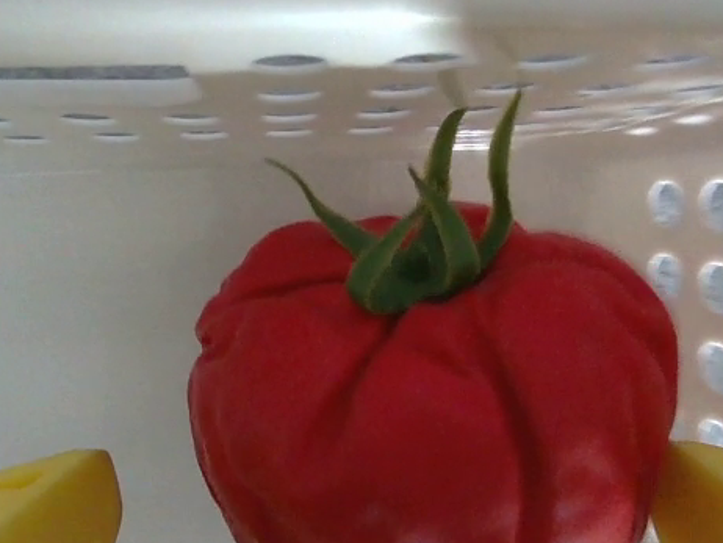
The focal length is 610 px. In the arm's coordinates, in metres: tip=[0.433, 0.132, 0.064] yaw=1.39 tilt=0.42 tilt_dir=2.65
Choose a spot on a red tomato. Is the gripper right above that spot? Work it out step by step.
Red tomato: at (440, 402)
Where the gripper would land: (386, 476)
Offset right in the picture ≈ 0.004 m
Offset up in the picture ≈ 0.018 m
Picture right, in the arm's axes = (cos(yaw), sin(yaw)) = (cos(1.39), sin(1.39)) = (0.180, 0.984)
Picture up, in the arm's axes = (-sin(yaw), cos(yaw)) = (-0.984, 0.180)
Move = offset right × picture right + offset up × picture up = 0.004 × (0.180, 0.984) + 0.018 × (-0.984, 0.180) = (-0.017, 0.007) m
Goal = tip + move = (0.433, 0.132) + (-0.017, 0.007) = (0.416, 0.139) m
Distance to move = √((-0.017)² + 0.007²) = 0.018 m
Lined up (within 0.02 m)? 0.018 < 0.02, so yes
